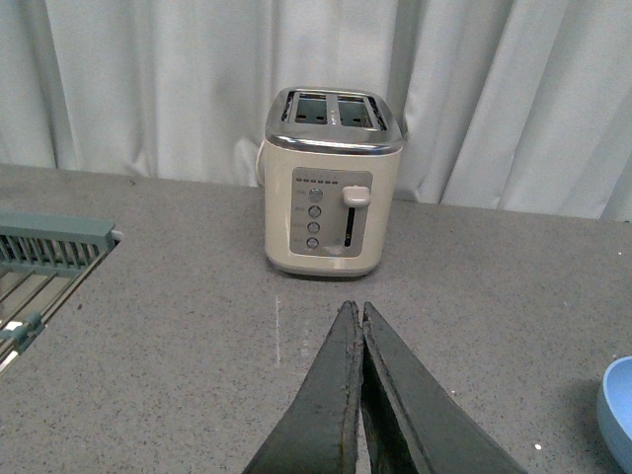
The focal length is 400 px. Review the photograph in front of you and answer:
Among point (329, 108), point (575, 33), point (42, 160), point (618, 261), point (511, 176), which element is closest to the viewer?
point (329, 108)

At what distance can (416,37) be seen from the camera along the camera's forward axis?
56.0cm

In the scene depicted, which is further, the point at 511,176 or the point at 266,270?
the point at 511,176

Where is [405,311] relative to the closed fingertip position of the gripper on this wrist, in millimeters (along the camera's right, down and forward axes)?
(95, 62, 361)

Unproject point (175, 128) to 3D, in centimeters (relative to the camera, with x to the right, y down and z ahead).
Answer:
(-23.7, -19.2, 66.2)

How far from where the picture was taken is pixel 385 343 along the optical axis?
0.081 m

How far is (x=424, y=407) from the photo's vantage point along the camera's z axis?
0.213 ft

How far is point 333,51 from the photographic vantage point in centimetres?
57.5

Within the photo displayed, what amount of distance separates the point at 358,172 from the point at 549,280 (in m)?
0.329

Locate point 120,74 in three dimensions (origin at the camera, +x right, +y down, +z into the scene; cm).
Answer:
(-31.1, -26.9, 62.3)

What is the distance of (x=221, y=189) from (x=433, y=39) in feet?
1.364

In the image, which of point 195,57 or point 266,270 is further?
point 195,57

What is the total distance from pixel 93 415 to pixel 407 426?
0.356 meters

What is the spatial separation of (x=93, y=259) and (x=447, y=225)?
21.65 inches

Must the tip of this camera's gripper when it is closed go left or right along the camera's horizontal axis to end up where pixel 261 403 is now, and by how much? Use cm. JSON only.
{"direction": "left", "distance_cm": 5.9}

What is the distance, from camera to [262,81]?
613mm

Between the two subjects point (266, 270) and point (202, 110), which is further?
point (202, 110)

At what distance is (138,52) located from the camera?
611mm

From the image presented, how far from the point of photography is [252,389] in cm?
36.0

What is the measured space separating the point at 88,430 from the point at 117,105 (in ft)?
1.719

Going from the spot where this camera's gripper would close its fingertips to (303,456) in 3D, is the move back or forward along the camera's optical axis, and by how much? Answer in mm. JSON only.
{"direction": "back", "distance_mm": 46}

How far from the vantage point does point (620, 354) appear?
429 mm

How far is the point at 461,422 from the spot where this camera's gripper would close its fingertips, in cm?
4.3

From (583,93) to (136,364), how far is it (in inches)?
27.24

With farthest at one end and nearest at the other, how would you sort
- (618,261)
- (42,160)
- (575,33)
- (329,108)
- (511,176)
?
(42,160), (511,176), (618,261), (575,33), (329,108)

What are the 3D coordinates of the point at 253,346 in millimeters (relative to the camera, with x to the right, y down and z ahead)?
(-64, 106, 404)

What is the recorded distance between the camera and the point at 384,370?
0.074m
